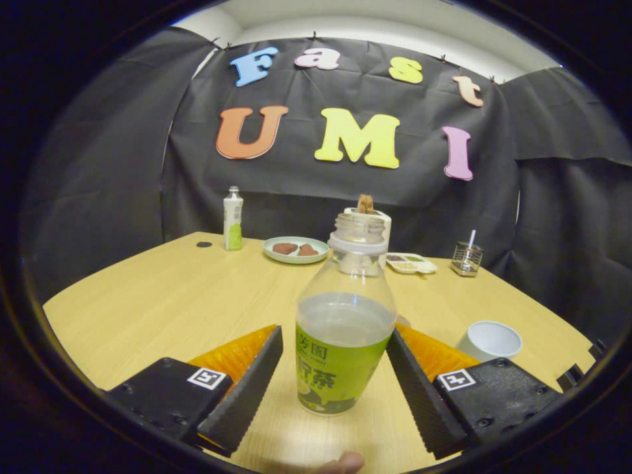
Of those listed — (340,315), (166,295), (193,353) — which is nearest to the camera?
(340,315)

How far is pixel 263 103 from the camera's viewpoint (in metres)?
0.73

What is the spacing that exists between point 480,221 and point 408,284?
646 millimetres

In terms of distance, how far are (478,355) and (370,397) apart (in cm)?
11.2

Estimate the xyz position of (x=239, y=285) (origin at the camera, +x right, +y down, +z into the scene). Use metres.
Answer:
(-0.148, 0.104, 0.380)

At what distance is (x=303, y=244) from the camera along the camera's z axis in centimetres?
67.8

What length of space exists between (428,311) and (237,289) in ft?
1.15

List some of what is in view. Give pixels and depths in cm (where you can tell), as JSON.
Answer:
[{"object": "little wire holder", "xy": [467, 258]}, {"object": "small tray", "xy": [412, 263], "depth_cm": 56.8}, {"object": "white box", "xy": [387, 230]}, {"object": "table", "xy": [175, 296], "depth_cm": 29.2}, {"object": "small dark round disc", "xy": [204, 244], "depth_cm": 62.3}, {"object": "bottle", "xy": [343, 329], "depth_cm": 9.8}]

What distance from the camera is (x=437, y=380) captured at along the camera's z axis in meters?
0.06

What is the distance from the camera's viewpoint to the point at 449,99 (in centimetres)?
67.9

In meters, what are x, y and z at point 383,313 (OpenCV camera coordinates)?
(0.035, 0.047, 0.102)

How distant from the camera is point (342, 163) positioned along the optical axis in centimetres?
75.5

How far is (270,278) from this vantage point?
0.43 m

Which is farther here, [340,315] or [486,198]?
[486,198]

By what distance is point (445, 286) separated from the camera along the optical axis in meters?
0.43

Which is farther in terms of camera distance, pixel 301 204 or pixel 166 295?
pixel 301 204

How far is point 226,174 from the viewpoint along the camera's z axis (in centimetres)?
75.8

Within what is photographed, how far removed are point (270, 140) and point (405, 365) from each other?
868 millimetres
